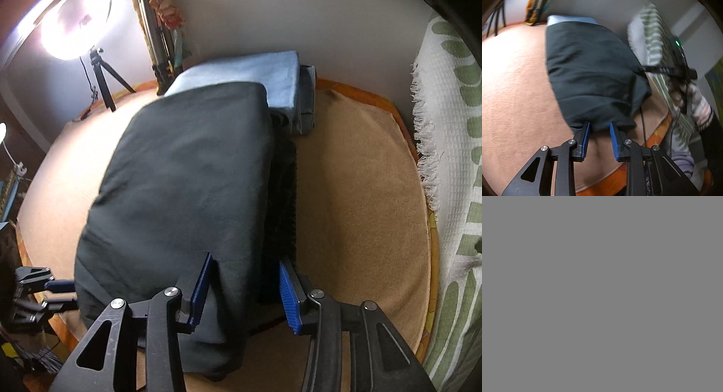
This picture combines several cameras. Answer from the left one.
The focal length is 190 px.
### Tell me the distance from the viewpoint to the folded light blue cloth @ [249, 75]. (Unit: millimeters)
It's 252 millimeters away.

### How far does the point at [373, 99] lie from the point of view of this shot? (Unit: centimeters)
The camera is 27.0 centimeters from the point at [373, 99].

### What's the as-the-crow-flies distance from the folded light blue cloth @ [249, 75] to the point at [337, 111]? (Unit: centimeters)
~15.3 centimeters

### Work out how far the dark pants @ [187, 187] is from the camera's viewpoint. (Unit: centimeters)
Close to 14.6 centimeters.

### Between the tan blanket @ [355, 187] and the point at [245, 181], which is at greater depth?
The tan blanket @ [355, 187] is deeper.

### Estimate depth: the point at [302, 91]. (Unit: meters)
Roughly 0.231 meters.

